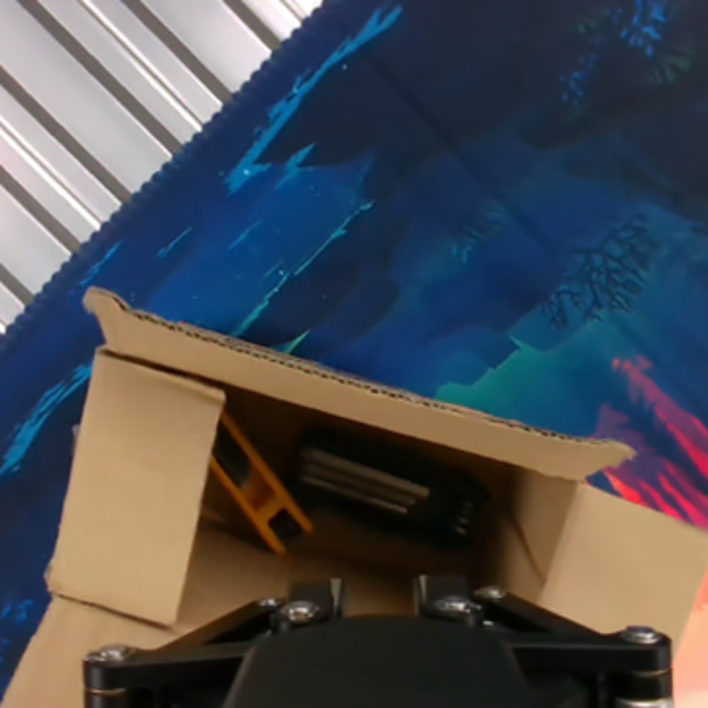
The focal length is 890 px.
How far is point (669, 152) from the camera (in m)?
0.507
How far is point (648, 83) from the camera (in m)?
0.503
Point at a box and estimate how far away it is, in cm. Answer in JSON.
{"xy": [160, 567], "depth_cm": 36.8}
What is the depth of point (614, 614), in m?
0.371
